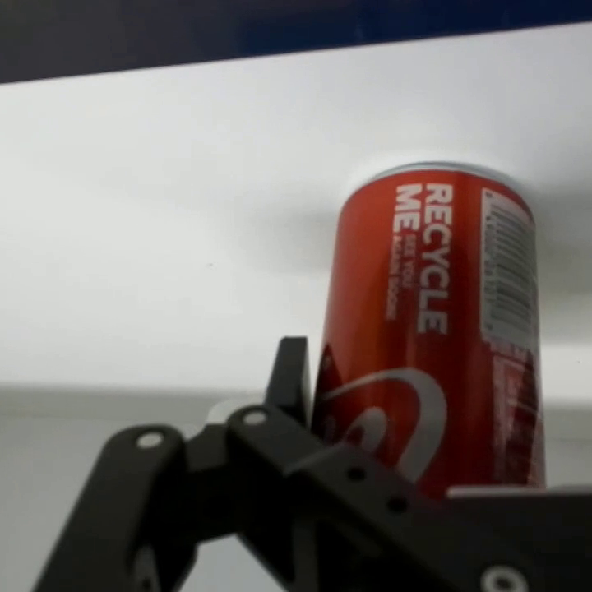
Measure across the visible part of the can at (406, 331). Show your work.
Actual size ≈ 5.4 cm
Edges: (323, 335), (538, 326)
Apparent size = √((538 − 323)² + (335 − 326)²) = 215 px
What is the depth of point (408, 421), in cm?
13.1
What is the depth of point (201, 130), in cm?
15.4
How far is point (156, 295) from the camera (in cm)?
24.7
